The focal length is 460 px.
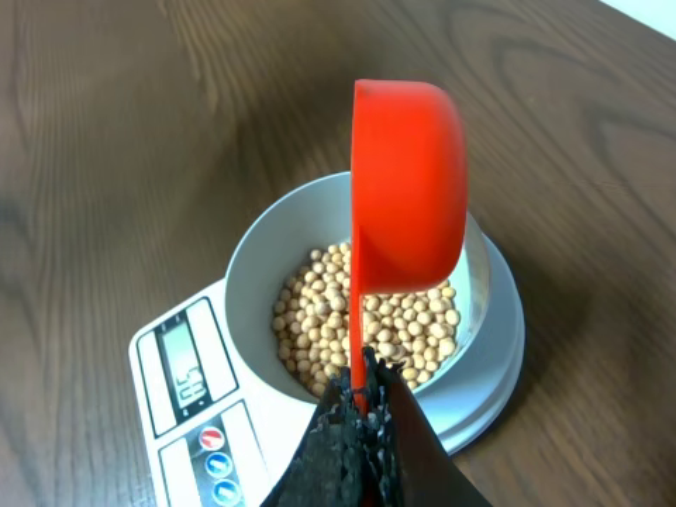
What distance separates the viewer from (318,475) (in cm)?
6.4

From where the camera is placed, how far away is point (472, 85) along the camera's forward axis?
37.5 cm

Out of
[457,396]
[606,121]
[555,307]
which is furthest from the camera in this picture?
[606,121]

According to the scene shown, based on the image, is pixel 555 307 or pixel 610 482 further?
pixel 555 307

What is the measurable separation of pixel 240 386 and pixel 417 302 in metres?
0.109

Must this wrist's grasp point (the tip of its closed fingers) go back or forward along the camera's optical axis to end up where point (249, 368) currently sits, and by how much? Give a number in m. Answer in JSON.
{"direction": "forward", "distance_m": 0.092}

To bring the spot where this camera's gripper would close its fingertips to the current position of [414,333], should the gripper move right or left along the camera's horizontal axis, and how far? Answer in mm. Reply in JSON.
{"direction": "right", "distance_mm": 34}

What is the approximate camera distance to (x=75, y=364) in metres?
0.313

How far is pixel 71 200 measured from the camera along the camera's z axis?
16.07 inches

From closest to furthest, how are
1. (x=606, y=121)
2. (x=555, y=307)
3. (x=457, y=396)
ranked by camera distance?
(x=457, y=396)
(x=555, y=307)
(x=606, y=121)

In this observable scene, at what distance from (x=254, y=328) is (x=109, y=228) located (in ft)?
0.731

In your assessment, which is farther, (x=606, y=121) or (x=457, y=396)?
(x=606, y=121)

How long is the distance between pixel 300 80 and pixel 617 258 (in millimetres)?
308

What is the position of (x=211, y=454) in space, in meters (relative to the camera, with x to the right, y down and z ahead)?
(-0.065, 0.105, 0.240)

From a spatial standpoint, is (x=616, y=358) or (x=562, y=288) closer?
(x=616, y=358)

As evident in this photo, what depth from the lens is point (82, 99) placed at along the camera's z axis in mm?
496

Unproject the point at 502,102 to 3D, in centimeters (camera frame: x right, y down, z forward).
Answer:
(13.1, -12.0, 35.7)

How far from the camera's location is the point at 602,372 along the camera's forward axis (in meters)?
0.236

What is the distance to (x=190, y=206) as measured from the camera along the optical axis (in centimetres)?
37.0

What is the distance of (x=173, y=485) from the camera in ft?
0.782

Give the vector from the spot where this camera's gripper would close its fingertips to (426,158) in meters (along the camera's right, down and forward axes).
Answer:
(0.017, -0.055, 0.006)

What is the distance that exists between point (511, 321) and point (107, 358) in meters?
0.258

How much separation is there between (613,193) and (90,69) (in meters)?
0.548

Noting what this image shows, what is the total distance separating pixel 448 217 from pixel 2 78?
2.189ft

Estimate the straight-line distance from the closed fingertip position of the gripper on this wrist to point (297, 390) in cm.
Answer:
11.1

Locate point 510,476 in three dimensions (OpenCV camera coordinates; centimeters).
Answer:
(8.5, 10.9, 22.0)

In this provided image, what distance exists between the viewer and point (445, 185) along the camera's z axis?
101 mm
